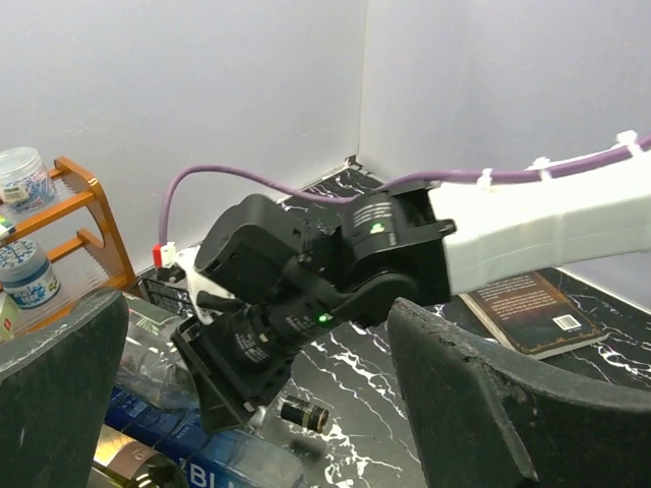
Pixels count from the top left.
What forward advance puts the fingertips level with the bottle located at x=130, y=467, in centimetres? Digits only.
1.4

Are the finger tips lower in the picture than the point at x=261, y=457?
no

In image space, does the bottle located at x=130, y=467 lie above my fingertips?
no

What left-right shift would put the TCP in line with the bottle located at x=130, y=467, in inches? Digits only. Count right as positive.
-4.3

